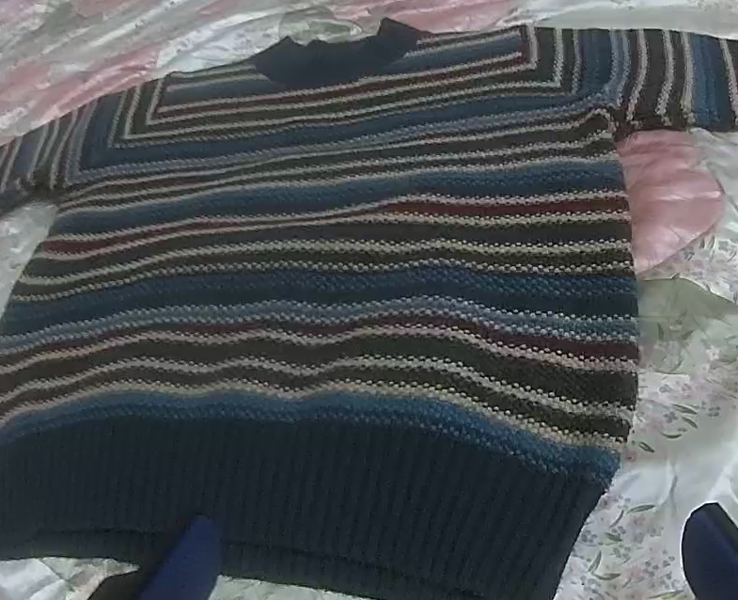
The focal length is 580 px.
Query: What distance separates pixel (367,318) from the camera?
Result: Somewhere near 14.3 inches.
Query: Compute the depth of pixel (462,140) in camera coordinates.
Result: That's 18.0 inches.
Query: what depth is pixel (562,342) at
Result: It's roughly 12.5 inches from the lens.
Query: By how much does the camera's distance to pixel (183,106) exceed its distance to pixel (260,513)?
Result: Approximately 11.0 inches.
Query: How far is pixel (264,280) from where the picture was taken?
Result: Roughly 15.8 inches.
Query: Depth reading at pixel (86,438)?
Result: Looks like 13.8 inches.
